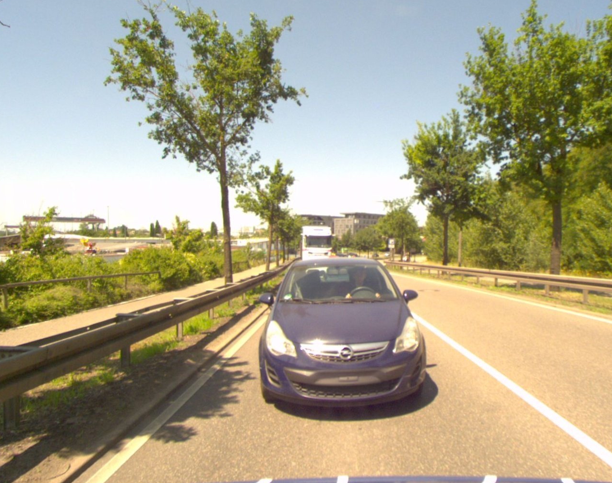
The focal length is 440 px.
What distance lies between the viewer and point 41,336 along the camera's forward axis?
8836 millimetres

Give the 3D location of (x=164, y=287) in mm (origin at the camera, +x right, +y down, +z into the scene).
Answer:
(-5194, 1748, 17105)

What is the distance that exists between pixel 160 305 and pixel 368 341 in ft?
35.5

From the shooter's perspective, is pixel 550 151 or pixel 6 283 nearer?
pixel 6 283

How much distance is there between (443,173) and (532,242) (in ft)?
41.4

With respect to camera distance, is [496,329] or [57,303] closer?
[496,329]

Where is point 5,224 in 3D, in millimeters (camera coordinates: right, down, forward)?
(-12480, -663, 19749)

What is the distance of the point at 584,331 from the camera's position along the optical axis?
26.5 ft

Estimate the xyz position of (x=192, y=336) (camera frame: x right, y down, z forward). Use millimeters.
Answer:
(-1930, 1694, 7894)

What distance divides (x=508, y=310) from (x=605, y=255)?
16.1m

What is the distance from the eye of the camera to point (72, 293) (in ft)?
37.9

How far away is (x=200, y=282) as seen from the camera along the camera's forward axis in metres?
21.8

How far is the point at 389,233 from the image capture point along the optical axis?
161ft

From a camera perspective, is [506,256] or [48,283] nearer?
[48,283]

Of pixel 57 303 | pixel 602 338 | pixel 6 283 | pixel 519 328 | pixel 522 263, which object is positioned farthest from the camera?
pixel 522 263

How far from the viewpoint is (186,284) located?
65.2 ft

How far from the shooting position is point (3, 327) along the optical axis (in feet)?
28.7

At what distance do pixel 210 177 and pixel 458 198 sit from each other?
1483 cm

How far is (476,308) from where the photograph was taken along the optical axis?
11.9 m

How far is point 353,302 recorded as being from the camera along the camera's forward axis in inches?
224

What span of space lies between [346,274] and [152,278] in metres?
13.1

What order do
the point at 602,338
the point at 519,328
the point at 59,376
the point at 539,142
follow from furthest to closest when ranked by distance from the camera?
the point at 539,142 → the point at 519,328 → the point at 602,338 → the point at 59,376

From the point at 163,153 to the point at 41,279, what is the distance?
16.9ft
